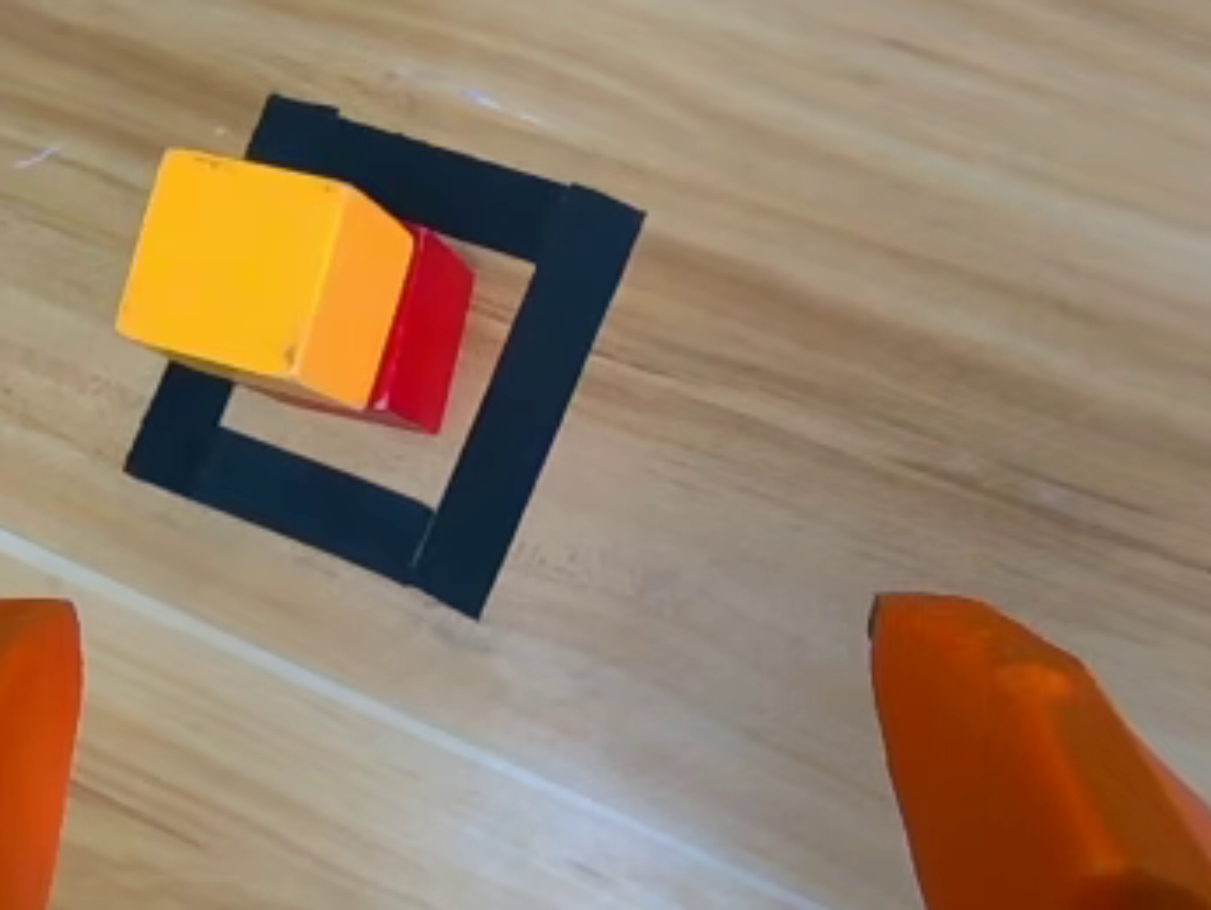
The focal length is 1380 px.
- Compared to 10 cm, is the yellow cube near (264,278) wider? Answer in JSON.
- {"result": false}
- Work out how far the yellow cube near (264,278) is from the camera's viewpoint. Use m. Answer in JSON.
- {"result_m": 0.256}
